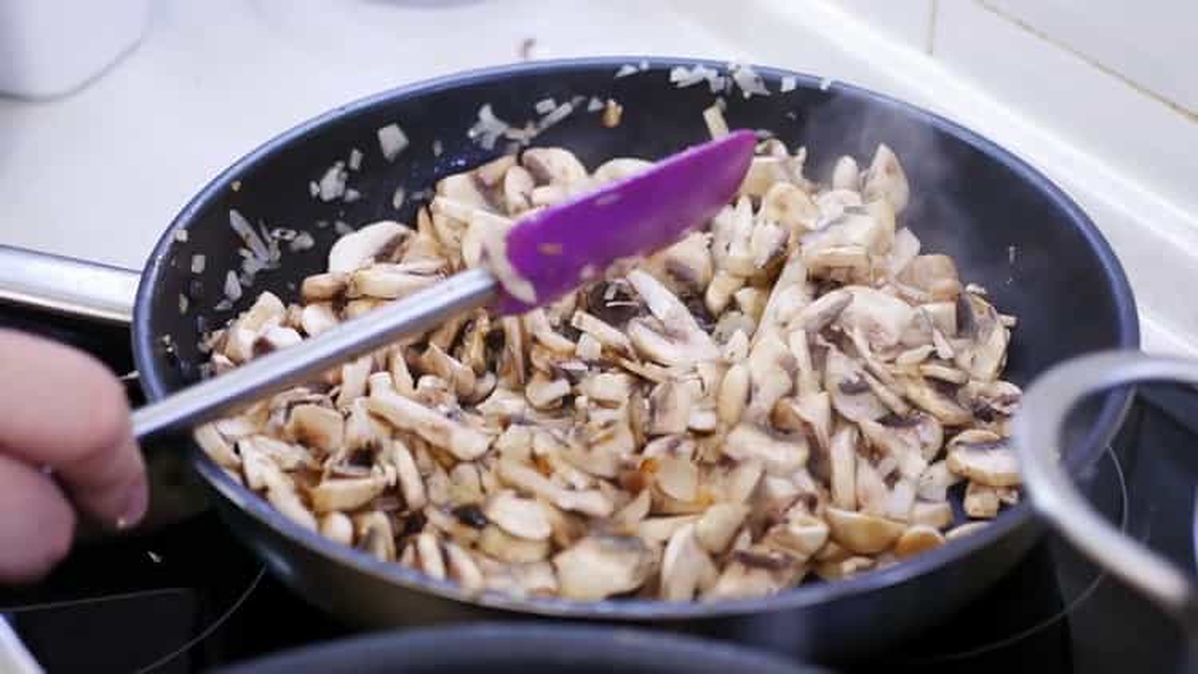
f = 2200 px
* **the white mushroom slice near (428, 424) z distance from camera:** 25.0 in
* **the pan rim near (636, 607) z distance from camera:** 20.9 in
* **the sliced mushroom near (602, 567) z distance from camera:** 22.8 in
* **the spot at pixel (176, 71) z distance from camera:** 35.5 in
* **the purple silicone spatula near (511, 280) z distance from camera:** 23.8 in
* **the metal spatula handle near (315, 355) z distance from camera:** 22.5 in
